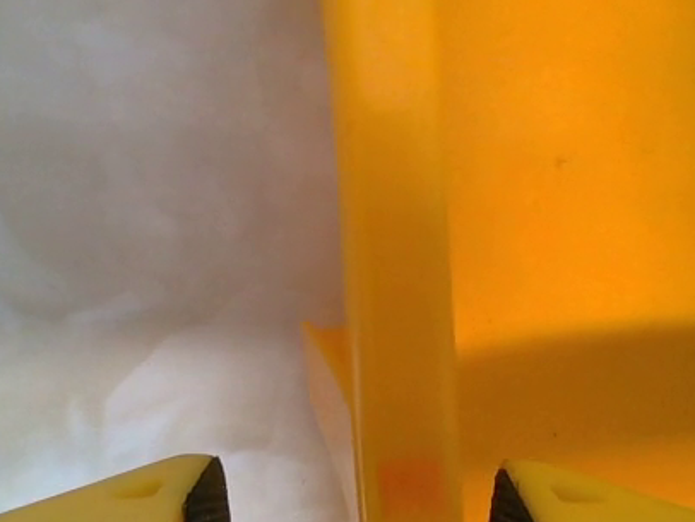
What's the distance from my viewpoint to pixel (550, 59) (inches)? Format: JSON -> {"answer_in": 5.7}
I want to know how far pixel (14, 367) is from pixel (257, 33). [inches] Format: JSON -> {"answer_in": 3.3}
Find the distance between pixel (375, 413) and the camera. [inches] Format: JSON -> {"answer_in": 2.9}
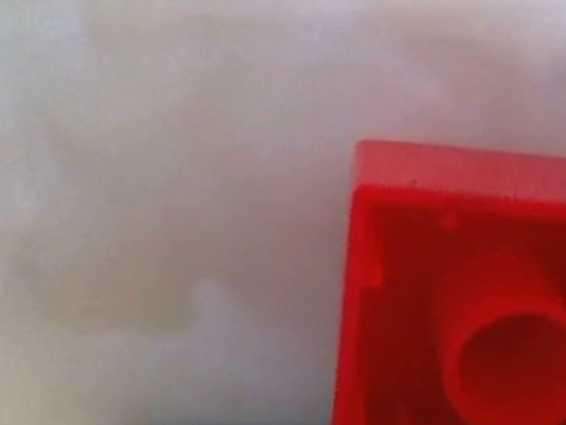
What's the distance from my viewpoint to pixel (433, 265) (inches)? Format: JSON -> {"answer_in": 2.9}
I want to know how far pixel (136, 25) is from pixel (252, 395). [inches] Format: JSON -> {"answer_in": 1.7}
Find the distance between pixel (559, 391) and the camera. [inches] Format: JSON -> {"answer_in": 2.5}
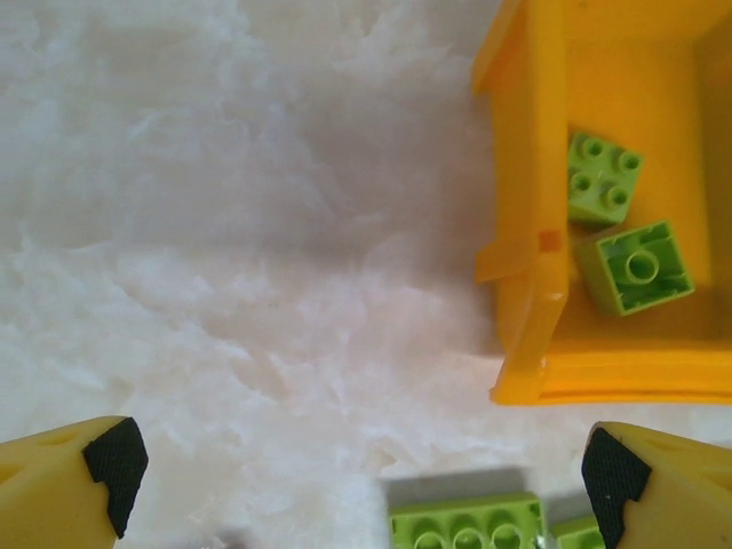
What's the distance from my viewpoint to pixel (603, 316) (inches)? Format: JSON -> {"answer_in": 8.0}
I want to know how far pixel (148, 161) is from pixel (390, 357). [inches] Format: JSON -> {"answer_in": 5.8}
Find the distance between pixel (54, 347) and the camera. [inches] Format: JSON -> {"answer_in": 8.1}
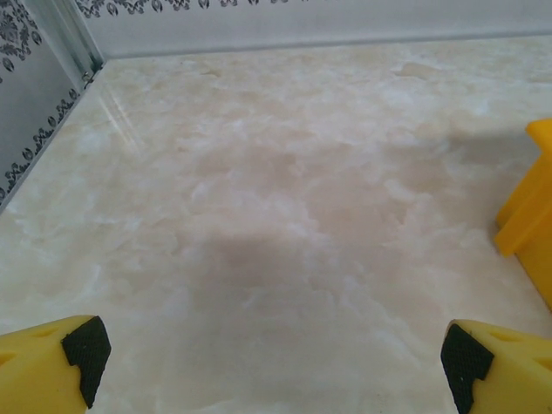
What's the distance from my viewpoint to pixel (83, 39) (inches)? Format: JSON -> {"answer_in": 17.5}
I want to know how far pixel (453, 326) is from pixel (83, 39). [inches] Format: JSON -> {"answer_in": 20.8}
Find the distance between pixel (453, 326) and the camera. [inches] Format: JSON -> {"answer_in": 3.6}
